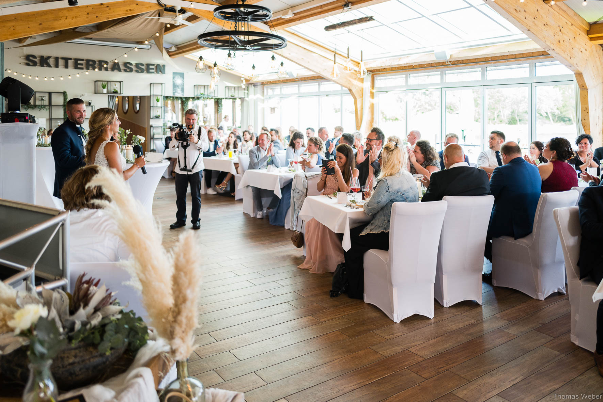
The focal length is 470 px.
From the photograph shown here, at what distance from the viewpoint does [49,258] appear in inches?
64.9

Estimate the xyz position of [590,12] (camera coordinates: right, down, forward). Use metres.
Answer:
(4.57, -2.98, 7.37)

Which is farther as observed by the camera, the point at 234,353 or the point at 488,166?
the point at 488,166

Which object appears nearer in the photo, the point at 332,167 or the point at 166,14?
the point at 332,167

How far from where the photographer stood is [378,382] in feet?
8.59

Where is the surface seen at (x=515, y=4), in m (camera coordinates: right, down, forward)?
(3.07, -2.82, 6.67)

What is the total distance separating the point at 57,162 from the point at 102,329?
3.54 m

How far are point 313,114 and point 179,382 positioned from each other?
15411 mm

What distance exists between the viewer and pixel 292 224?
648cm

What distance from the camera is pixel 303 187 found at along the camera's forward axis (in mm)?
5848

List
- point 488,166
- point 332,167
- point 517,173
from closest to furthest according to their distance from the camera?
point 517,173 → point 332,167 → point 488,166

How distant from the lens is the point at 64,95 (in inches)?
565

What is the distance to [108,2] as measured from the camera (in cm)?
881

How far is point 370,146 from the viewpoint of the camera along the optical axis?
6.15 meters

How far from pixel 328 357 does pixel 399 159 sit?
169 cm

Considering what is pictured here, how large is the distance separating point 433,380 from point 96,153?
9.98ft

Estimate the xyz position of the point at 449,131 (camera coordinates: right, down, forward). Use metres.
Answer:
(3.66, -1.71, 11.48)

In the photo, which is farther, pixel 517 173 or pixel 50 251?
pixel 517 173

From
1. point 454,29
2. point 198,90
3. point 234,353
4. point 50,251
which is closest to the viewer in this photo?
point 50,251

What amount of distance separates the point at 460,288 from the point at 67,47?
14872 millimetres

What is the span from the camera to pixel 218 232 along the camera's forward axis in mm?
6412

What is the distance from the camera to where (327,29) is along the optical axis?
9936 mm

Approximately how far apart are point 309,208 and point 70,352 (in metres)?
3.61
